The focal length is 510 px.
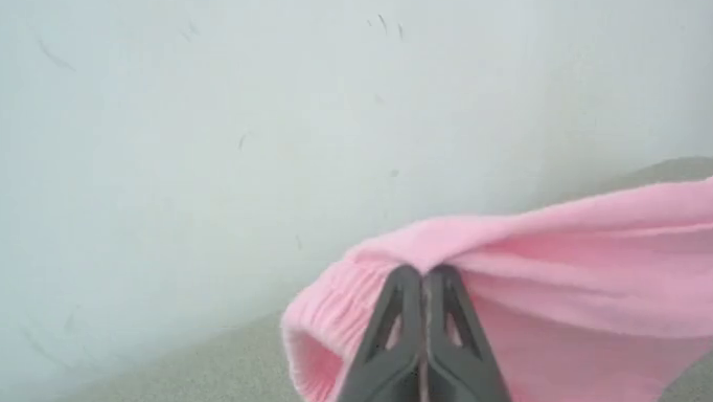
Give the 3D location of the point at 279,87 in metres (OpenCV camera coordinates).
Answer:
(-0.072, -0.107, 0.510)

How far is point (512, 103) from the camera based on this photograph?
2.031 ft

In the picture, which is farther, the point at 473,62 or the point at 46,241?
the point at 473,62

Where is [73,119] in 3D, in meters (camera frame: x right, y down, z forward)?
(-0.230, -0.066, 0.462)

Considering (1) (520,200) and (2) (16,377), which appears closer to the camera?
(2) (16,377)

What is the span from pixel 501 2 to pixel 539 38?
0.074 m

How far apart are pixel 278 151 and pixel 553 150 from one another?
0.374m

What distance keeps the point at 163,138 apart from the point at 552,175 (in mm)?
490

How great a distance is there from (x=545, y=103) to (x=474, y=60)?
0.132 meters

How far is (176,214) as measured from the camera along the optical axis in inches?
20.78

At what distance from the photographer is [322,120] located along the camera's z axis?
539 mm

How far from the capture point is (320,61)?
51.2 cm

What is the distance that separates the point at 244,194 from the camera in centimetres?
54.3

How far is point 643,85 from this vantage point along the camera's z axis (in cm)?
69.2

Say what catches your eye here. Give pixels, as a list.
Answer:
- gathered waistband (318,335)

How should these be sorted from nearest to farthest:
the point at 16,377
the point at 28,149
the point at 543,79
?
the point at 28,149 < the point at 16,377 < the point at 543,79

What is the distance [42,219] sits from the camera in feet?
1.599

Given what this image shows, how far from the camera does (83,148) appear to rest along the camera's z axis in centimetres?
47.4
